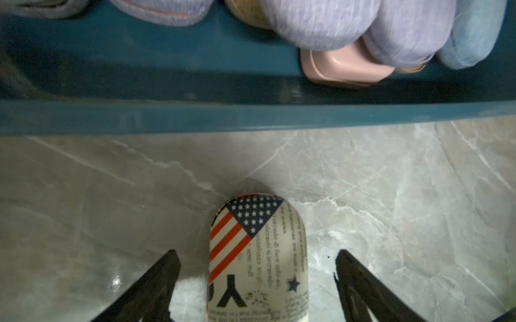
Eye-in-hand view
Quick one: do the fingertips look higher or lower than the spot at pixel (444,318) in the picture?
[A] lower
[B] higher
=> B
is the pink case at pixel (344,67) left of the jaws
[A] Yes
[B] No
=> B
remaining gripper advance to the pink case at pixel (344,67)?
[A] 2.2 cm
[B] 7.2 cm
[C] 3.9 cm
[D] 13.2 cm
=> B
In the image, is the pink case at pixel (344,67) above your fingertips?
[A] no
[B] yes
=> B
